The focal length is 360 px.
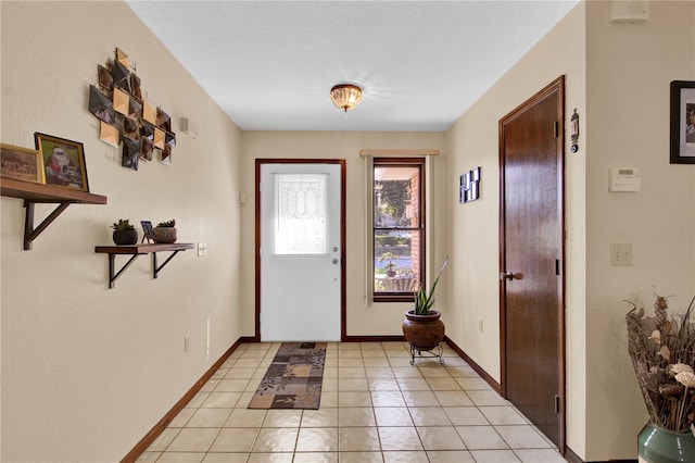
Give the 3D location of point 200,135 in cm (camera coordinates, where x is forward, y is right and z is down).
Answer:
(293, -118, -77)

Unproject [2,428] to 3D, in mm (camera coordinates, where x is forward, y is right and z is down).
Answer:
(1179, -1115, 638)

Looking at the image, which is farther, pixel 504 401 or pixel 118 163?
pixel 504 401

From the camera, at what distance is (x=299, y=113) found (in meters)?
3.54

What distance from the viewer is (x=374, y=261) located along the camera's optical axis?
166 inches

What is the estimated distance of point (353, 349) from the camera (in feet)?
12.8

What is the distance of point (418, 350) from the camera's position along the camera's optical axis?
3580 millimetres

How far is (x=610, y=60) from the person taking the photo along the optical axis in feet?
5.98

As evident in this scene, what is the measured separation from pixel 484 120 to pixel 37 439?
3.35 meters

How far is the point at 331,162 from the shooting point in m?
4.14

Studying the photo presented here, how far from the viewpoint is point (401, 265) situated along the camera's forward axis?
4.25 metres

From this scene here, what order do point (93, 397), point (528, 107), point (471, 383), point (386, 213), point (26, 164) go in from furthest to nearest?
point (386, 213) → point (471, 383) → point (528, 107) → point (93, 397) → point (26, 164)

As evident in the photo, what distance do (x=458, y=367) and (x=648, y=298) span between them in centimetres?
185

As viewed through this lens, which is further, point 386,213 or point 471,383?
point 386,213

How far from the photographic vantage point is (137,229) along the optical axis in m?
1.97

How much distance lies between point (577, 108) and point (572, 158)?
0.83ft

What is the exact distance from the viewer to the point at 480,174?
3.17 metres

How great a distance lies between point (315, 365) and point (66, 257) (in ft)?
7.87

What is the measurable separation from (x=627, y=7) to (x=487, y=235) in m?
1.68

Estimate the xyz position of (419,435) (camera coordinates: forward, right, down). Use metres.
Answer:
(2.22, 0.44, 1.24)

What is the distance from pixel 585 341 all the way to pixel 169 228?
7.48ft

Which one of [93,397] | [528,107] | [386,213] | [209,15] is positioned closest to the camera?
[93,397]
